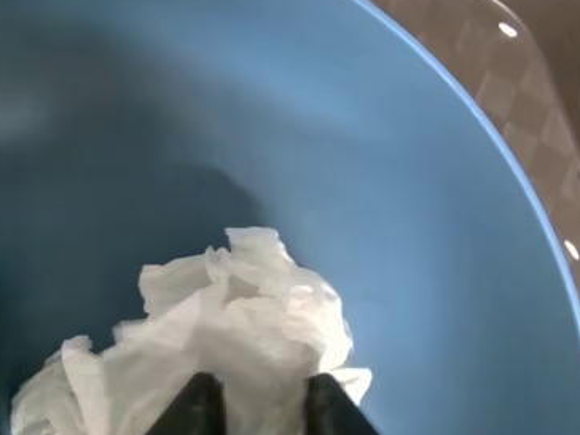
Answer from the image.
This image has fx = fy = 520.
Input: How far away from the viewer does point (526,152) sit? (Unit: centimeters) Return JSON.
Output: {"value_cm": 16.7}
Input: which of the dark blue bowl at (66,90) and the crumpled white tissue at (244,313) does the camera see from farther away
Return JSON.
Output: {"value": "dark blue bowl"}
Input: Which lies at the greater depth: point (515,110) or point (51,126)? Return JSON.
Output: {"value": "point (515,110)"}
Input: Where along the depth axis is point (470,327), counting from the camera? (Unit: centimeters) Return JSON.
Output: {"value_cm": 12.2}
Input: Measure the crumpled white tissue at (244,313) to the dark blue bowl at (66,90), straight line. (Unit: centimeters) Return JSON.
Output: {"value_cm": 7.5}
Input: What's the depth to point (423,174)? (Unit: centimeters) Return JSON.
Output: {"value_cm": 11.9}
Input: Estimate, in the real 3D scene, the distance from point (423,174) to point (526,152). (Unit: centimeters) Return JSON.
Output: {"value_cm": 6.7}
